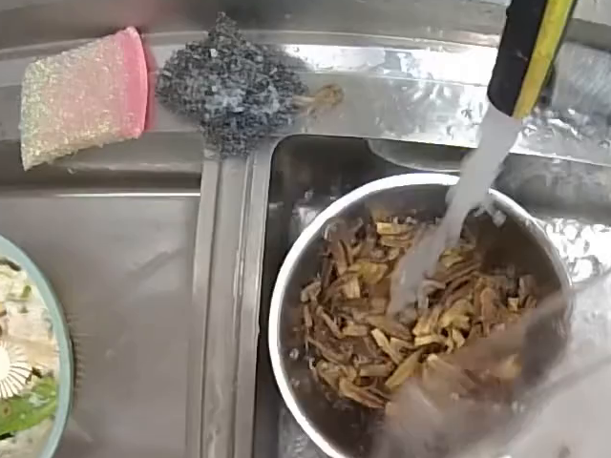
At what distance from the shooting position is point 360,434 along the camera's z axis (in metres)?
0.56

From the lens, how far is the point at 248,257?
418 millimetres

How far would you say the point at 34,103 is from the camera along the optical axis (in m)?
0.43

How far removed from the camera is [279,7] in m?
0.40

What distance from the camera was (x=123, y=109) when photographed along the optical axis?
42.4 cm

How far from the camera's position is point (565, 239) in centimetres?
59.3

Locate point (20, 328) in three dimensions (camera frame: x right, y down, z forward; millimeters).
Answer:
(-330, 103, 611)

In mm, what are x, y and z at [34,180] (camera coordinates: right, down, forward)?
(-307, -64, 616)

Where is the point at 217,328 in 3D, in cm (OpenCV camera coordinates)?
(-6.3, 7.0, 41.0)

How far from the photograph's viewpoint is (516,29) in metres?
0.19

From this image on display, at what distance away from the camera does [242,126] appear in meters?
0.41

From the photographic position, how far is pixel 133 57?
1.416 feet

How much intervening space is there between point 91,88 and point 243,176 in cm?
14.2
